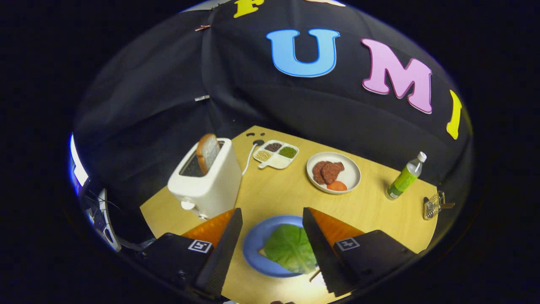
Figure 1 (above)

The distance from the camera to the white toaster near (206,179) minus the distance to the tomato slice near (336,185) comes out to -0.159 m.
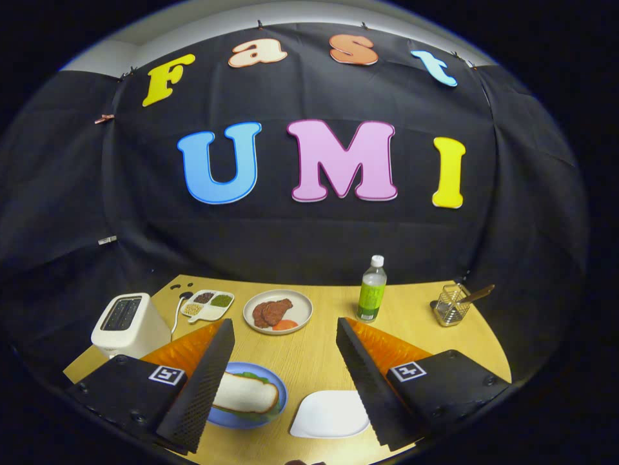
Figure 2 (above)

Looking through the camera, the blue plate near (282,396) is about 0.280 m away.
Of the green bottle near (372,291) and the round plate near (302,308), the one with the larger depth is the round plate.
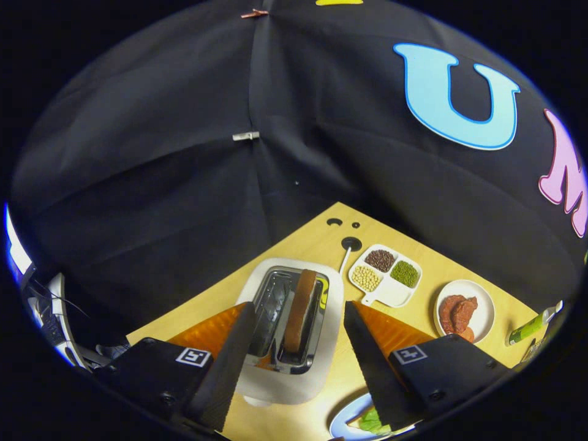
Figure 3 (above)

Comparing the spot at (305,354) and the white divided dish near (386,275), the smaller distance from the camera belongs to the spot at (305,354).
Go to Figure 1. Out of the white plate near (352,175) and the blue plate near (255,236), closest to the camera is the blue plate.
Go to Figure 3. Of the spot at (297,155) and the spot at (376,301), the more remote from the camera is the spot at (297,155).
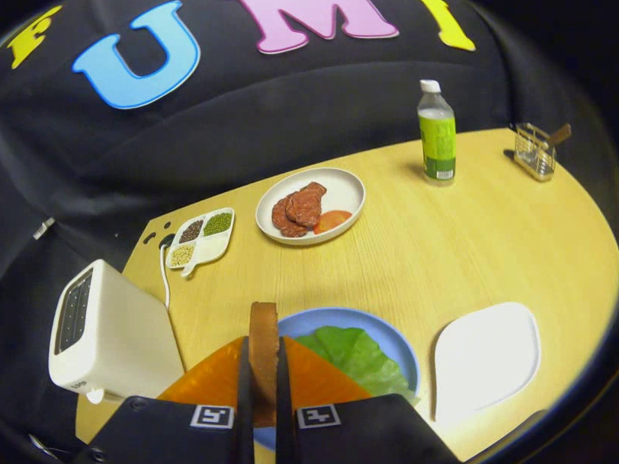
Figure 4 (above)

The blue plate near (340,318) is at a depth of 0.269 m.
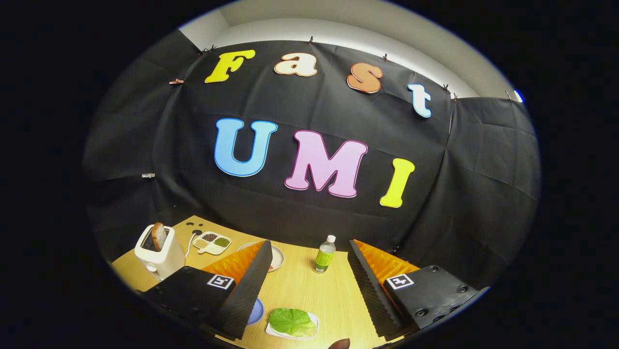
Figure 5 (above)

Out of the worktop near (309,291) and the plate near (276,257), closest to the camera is the worktop.
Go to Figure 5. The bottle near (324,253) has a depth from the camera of 0.519 m.
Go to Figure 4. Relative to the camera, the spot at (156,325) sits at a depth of 0.273 m.
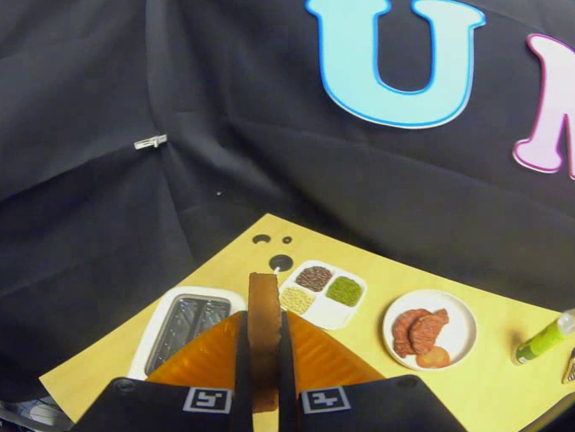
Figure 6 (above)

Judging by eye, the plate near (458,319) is 0.451 m from the camera.
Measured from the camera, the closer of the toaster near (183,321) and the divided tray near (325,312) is the toaster.
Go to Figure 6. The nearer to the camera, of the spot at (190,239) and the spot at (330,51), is the spot at (330,51).
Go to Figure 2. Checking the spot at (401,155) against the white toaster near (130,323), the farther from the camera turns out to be the spot at (401,155).
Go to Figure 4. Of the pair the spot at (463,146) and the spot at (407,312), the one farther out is the spot at (463,146).
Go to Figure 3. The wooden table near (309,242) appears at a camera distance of 0.523 m.
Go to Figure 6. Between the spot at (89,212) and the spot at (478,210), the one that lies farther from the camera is the spot at (89,212).
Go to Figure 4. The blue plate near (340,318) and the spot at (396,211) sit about 0.228 m from each other.
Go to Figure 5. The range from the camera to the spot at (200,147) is 0.703 m.
